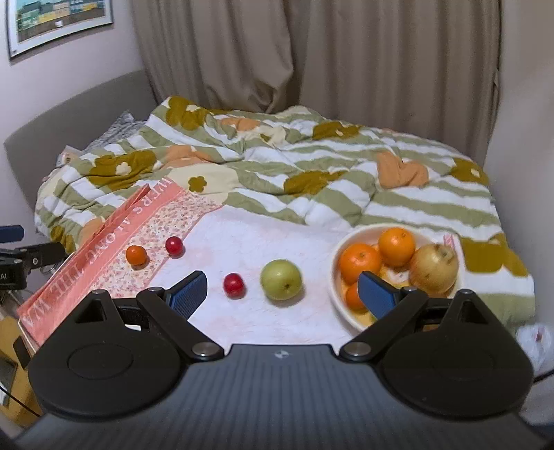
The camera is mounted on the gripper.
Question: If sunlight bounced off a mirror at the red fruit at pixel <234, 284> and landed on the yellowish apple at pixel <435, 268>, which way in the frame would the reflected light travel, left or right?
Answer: right

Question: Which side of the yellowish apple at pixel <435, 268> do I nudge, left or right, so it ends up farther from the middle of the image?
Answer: left

